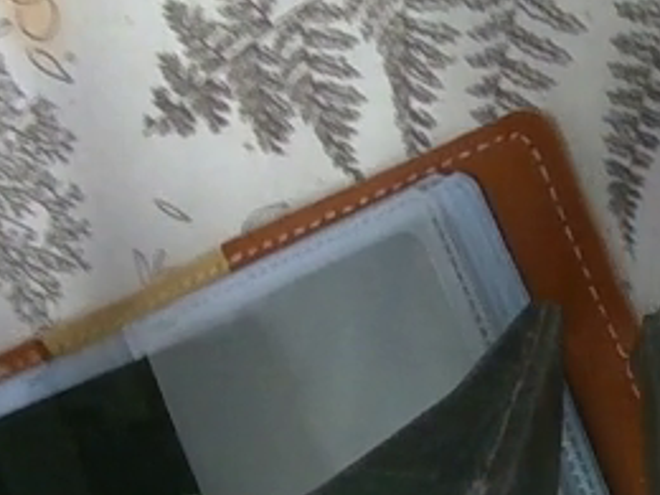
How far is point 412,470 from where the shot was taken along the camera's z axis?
90mm

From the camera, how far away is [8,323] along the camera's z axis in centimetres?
21.5

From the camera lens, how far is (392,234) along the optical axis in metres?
0.16

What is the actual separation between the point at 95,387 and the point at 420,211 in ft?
0.22

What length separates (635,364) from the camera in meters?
0.15

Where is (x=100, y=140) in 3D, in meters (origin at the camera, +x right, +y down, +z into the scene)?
(-0.036, -0.018, 0.196)

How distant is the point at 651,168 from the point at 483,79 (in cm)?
2.8

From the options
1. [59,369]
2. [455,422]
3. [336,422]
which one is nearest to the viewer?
[455,422]

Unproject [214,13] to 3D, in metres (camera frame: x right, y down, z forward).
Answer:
(-0.017, -0.036, 0.179)

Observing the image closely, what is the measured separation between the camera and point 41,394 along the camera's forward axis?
20.2cm

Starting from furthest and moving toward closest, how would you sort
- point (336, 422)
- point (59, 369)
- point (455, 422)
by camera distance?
point (59, 369) > point (336, 422) > point (455, 422)

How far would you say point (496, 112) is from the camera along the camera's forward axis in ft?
0.51

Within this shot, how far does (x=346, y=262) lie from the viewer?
0.554 feet

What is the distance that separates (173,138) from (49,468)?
0.06 meters

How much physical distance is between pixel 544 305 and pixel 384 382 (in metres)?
0.03

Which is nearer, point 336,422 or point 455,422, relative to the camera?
point 455,422

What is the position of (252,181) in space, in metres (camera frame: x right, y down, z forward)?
(-0.011, -0.010, 0.181)

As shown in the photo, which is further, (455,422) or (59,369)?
(59,369)

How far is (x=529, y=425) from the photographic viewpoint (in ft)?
0.34

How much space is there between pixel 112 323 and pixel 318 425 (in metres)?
0.04

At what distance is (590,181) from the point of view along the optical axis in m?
0.15

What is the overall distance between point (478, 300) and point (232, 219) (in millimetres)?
45
